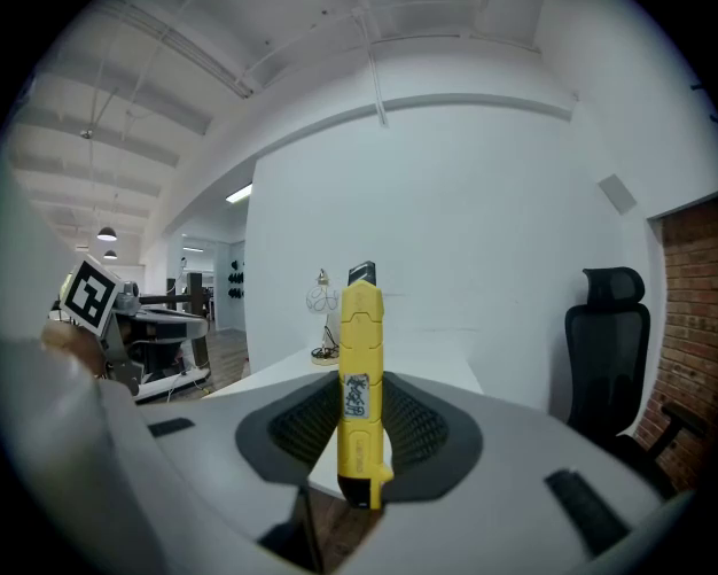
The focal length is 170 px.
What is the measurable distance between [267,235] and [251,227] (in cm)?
21.3

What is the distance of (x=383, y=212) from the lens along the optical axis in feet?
2.576

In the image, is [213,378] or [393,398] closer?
[393,398]

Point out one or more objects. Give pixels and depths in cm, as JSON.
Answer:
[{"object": "yellow utility knife", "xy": [361, 385], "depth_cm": 9.8}]

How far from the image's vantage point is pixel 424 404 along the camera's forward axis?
65 mm

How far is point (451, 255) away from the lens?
26.85 inches

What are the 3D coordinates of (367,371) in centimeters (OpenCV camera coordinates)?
(0.5, 5.1, 10.0)

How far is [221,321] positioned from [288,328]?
461.1 centimetres

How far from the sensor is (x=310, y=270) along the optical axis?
3.031 feet

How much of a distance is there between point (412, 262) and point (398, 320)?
10.56 inches

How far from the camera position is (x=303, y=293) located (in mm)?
940

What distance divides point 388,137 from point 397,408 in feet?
3.749

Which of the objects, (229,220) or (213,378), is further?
(229,220)

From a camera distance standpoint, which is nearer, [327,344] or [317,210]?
[327,344]

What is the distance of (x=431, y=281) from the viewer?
71.1cm

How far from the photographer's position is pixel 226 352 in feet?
8.453

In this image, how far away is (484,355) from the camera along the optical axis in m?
0.624

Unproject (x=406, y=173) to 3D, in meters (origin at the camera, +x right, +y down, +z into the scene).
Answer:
(0.232, -0.558, 0.745)
